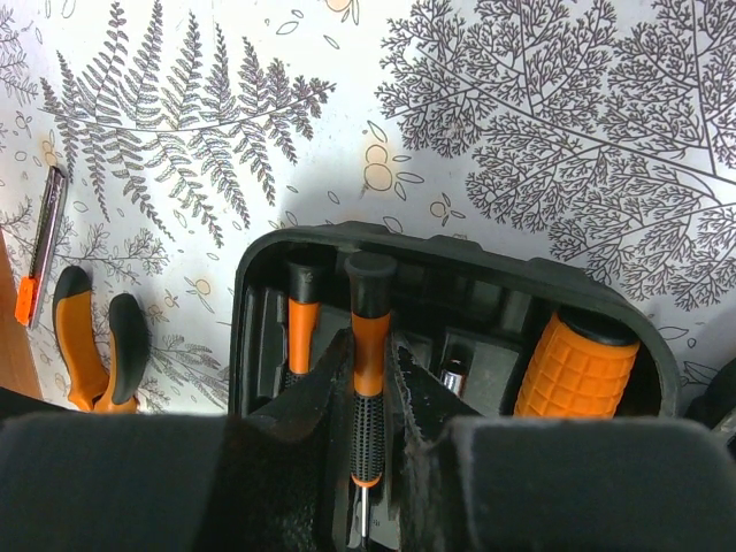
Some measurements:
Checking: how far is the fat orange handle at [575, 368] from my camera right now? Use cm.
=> approximately 12 cm
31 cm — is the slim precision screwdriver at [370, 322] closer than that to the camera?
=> yes
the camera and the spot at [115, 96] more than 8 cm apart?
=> yes
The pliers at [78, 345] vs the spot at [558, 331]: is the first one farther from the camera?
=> yes
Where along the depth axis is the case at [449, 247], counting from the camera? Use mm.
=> approximately 134 mm
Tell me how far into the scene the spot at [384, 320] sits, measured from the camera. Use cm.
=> approximately 14 cm
